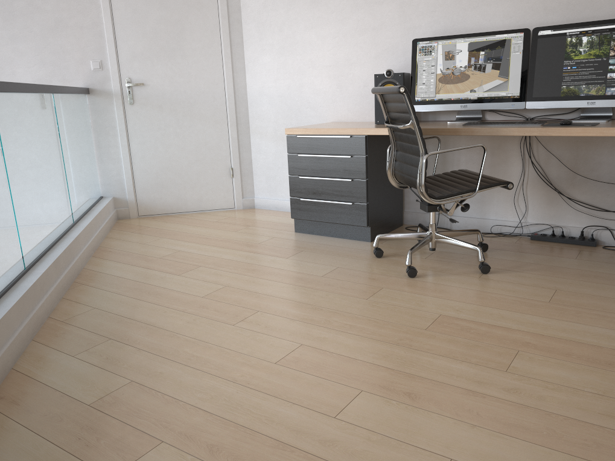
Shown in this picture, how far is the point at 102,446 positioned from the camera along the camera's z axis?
158 centimetres

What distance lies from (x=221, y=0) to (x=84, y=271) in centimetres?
246

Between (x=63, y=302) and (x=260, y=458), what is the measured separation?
1.69m

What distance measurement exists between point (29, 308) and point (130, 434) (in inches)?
41.1

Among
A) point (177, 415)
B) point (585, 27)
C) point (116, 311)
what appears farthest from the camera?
point (585, 27)

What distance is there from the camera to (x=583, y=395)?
1719mm

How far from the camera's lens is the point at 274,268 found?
3.11m

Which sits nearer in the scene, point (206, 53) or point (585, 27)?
point (585, 27)

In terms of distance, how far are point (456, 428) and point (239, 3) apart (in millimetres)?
3826

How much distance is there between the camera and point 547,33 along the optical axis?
121 inches

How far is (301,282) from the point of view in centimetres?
287

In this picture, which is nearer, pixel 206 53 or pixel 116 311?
pixel 116 311

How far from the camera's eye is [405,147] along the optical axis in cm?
299

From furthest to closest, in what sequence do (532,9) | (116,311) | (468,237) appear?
(468,237), (532,9), (116,311)

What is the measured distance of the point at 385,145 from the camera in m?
3.57

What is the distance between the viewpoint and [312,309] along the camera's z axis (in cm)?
250

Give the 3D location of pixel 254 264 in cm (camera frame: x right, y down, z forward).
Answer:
(-32, 20, 320)

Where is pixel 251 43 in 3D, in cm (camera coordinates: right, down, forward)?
(-46, -154, 440)

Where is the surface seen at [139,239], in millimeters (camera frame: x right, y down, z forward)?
(-1221, 68, 3894)

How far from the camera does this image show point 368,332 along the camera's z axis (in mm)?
2234

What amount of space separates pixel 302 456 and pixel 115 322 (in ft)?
4.32

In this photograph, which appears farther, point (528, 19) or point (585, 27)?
point (528, 19)

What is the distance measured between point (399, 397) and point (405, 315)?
66 cm
